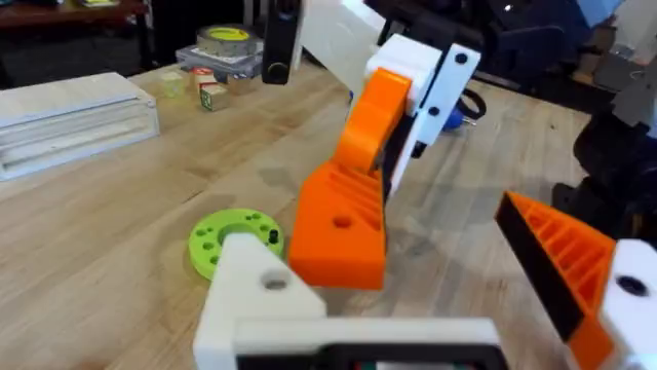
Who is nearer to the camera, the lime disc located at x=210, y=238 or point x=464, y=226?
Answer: The lime disc located at x=210, y=238.
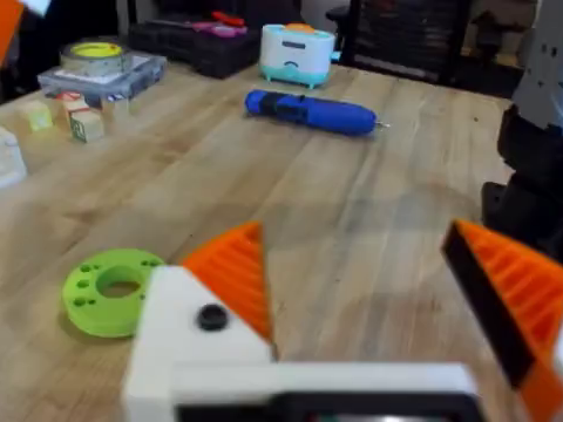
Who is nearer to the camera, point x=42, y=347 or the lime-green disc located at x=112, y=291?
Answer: Point x=42, y=347.
